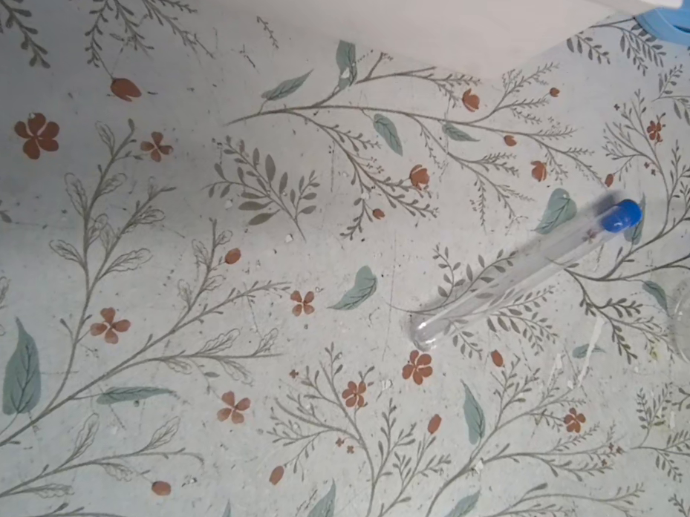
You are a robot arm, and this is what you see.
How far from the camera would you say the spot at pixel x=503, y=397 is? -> 0.271 metres
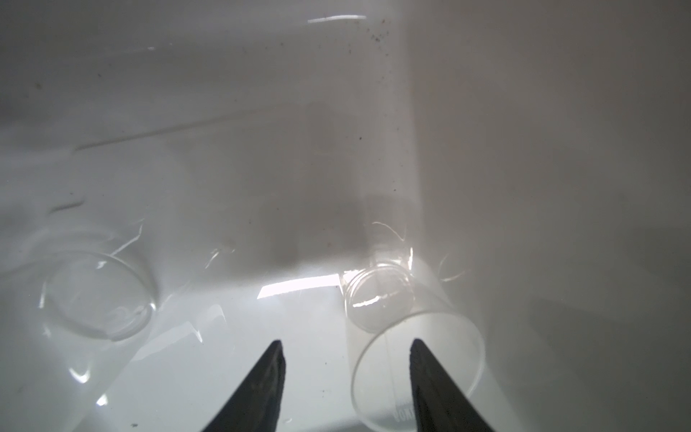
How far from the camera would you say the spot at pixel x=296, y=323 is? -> 0.132 metres
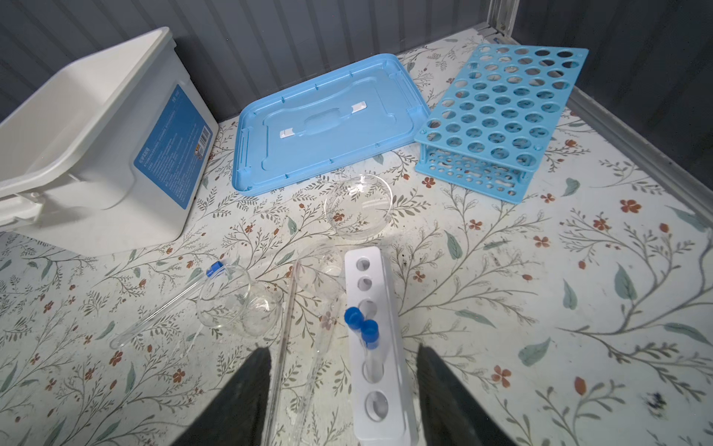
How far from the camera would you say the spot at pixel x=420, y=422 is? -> 0.210 metres
